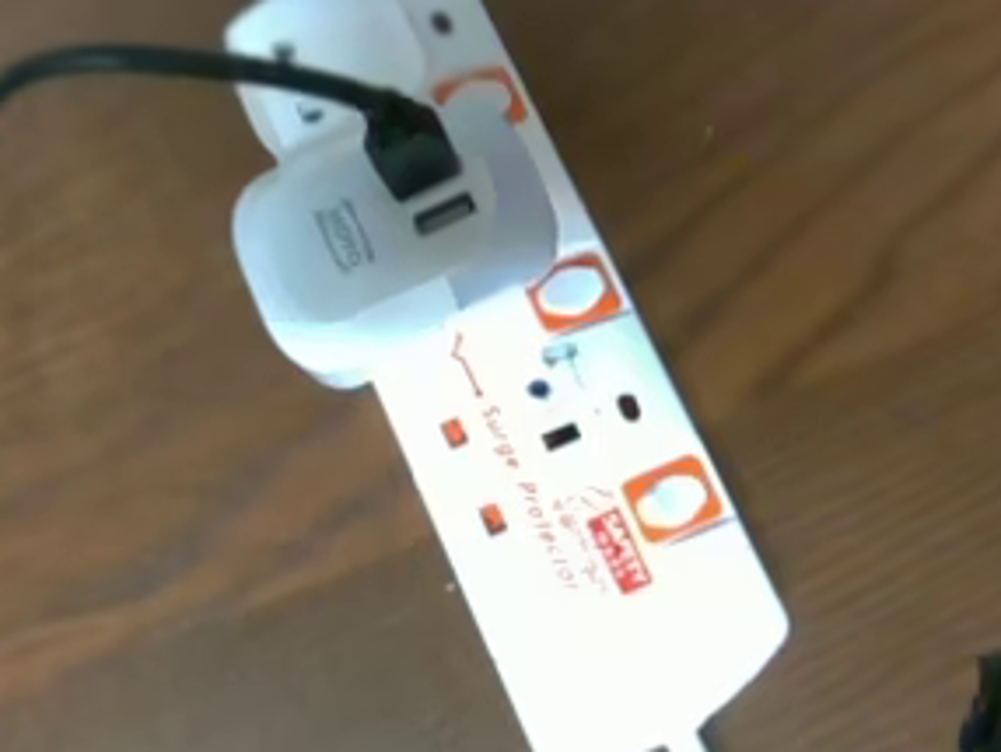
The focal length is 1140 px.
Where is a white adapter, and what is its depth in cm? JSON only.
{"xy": [484, 327], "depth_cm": 27.4}
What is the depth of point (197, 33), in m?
0.332
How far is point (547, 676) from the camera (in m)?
0.259
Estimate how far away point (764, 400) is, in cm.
28.9
